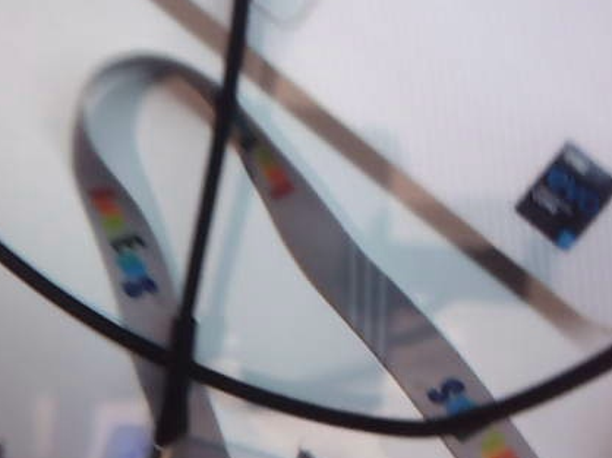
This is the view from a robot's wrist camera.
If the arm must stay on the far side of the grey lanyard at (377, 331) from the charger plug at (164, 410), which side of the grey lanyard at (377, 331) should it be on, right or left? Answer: right
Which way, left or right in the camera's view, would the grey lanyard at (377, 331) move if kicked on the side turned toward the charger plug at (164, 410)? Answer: right
